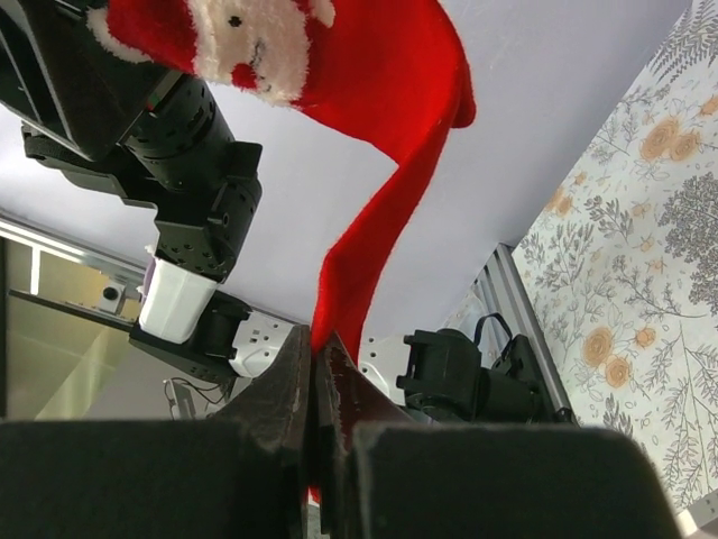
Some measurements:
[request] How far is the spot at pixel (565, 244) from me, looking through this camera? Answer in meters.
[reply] ~0.606 m.
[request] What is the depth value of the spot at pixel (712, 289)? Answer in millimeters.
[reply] ~390 mm.
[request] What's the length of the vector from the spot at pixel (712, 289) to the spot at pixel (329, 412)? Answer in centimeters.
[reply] ~41.4 cm.
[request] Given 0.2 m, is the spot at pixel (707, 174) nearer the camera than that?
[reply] No.
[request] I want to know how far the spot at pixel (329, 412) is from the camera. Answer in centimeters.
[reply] ~8.0 cm.
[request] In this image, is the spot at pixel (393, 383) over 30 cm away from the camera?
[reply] Yes.
